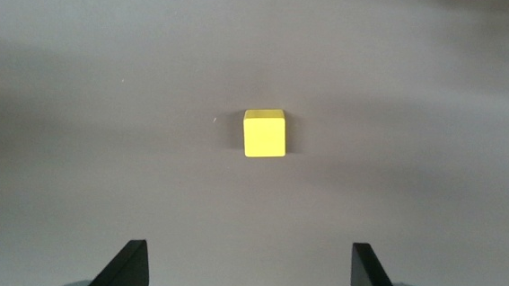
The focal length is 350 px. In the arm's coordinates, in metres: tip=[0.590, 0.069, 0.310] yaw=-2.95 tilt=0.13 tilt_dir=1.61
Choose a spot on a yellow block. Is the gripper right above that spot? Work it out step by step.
Yellow block: pixel (265, 125)
Going straight down, the gripper lands at: (268, 121)
Error right in the image: about -0.004 m
Error up in the image: about -0.005 m
Image right, in the arm's axes = (cos(yaw), sin(yaw)) = (cos(-2.95), sin(-2.95)) = (-0.982, -0.190)
Image up, in the arm's axes = (-sin(yaw), cos(yaw)) = (0.190, -0.982)
Move = error right * image right + error up * image up = -0.004 * (-0.982, -0.190) + (-0.005) * (0.190, -0.982) = (0.003, 0.006) m
New position = tip + move = (0.590, 0.069) + (0.003, 0.006) = (0.593, 0.075) m
Length of the move = sqrt(0.003^2 + 0.006^2) = 0.007 m
Lined up (within 0.02 m)? 0.007 < 0.02, so yes
